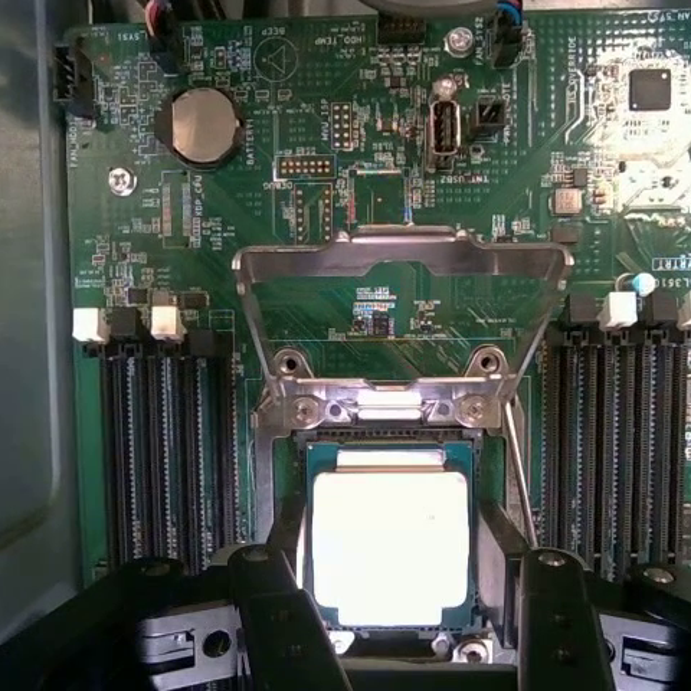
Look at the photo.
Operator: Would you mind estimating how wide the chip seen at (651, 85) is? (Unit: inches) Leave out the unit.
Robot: 0.4
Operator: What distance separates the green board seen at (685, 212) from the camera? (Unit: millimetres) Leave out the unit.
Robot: 154
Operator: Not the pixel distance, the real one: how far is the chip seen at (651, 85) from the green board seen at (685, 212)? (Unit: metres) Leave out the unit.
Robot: 0.036
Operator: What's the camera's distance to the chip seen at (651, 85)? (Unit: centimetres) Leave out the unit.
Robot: 15.2
